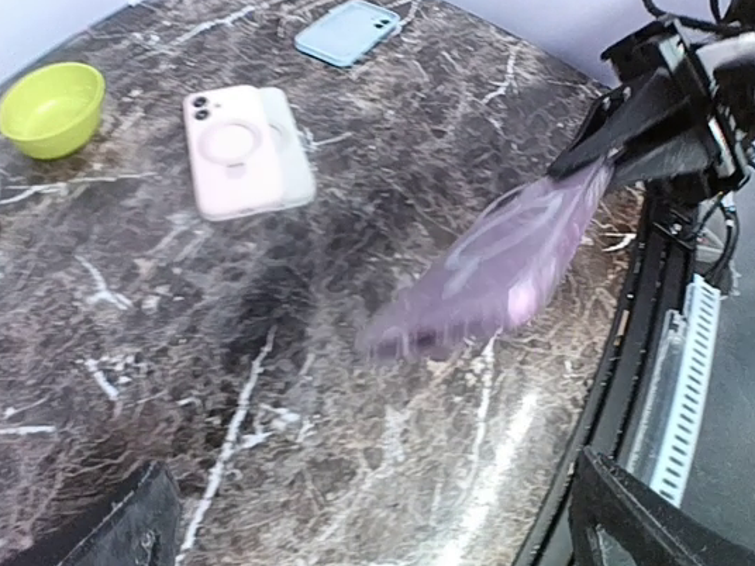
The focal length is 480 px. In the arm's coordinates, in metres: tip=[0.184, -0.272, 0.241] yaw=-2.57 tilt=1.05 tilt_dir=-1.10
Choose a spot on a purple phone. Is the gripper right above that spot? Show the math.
Purple phone: pixel (499, 273)
Going straight down, the gripper lands at: (313, 523)
Error right in the image ≈ 0.039 m
Error up in the image ≈ 0.062 m
Image right, in the arm's axes = (cos(yaw), sin(yaw)) = (cos(-2.57), sin(-2.57)) = (-0.841, -0.541)
Image up, in the arm's axes = (-sin(yaw), cos(yaw)) = (0.541, -0.841)
Move = error right × image right + error up × image up = 0.039 × (-0.841, -0.541) + 0.062 × (0.541, -0.841) = (0.001, -0.073) m
Target = tip + move = (0.184, -0.272) + (0.001, -0.073) = (0.185, -0.345) m
Length of the move = √(0.001² + (-0.073)²) = 0.073 m
Lined up (within 0.02 m)? 0.073 ≥ 0.02, so no
